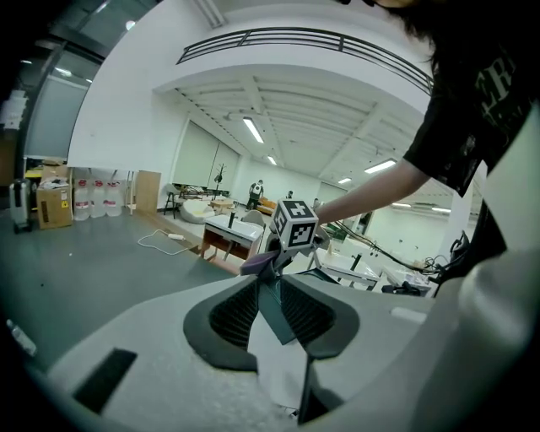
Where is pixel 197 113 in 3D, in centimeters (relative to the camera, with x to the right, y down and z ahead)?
(-199.7, -269.9, 265.6)

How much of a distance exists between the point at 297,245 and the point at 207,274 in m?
1.26

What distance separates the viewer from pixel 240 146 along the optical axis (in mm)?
5128

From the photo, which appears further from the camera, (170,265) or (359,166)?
(359,166)

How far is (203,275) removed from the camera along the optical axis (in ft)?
3.64

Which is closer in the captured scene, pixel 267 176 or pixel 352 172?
pixel 352 172

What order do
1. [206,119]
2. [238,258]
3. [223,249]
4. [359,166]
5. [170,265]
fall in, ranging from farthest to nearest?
[359,166], [206,119], [238,258], [223,249], [170,265]

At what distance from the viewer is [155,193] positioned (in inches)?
92.59

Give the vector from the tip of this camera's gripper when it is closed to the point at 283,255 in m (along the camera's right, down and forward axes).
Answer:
(0.021, 0.047, 0.181)

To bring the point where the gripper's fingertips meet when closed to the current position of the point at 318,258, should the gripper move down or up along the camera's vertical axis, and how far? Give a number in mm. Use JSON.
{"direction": "down", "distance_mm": 423}

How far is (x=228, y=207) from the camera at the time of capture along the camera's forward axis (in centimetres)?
470.1

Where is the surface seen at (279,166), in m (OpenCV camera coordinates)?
(0.365, -1.853, 4.944)

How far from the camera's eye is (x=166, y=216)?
254.7 cm

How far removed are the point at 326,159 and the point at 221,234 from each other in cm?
415.0

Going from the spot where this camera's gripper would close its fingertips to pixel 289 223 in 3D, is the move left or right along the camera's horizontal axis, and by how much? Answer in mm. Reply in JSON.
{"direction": "right", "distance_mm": 25}

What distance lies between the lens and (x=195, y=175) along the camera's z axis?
3.64 m

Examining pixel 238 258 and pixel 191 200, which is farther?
pixel 191 200

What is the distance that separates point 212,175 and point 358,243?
5501 mm

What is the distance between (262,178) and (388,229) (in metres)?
5.39

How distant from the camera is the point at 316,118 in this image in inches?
82.02

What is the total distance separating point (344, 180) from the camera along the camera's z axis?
4.22 m

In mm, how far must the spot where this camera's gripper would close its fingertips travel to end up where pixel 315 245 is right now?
224

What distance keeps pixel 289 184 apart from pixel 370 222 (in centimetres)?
341.4

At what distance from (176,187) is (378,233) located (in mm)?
6891

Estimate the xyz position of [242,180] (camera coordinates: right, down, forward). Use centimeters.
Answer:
(-118.4, -137.9, 523.1)

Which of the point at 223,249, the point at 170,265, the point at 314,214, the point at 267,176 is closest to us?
the point at 314,214

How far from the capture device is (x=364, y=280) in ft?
3.41
